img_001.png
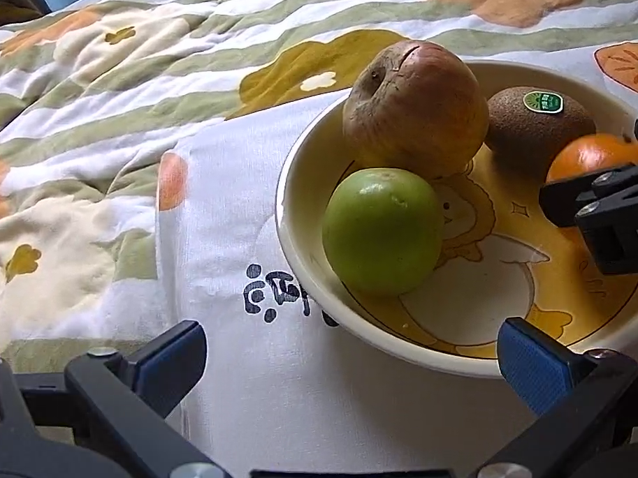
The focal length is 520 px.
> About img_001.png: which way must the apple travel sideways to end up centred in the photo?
left
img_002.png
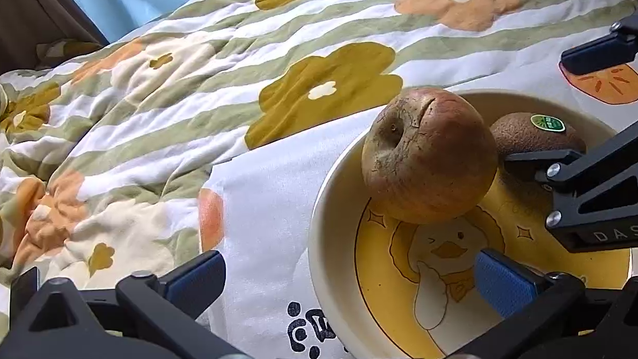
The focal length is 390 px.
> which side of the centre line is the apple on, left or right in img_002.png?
right
